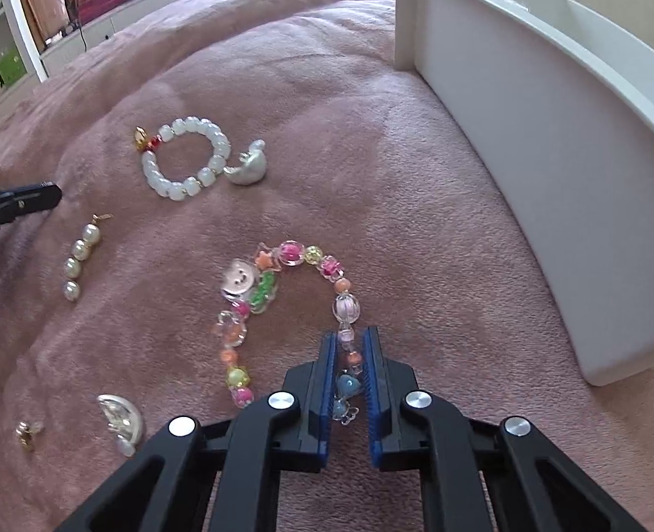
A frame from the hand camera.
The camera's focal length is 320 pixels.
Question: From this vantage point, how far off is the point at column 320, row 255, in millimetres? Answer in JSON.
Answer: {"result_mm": 144}

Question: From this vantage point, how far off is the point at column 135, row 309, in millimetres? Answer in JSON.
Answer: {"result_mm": 141}

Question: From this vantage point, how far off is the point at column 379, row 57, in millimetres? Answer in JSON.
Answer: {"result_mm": 242}

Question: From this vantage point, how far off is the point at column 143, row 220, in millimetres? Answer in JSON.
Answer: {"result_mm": 166}

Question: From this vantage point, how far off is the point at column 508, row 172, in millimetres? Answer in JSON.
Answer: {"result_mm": 143}

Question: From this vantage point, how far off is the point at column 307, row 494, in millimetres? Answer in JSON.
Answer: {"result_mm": 100}

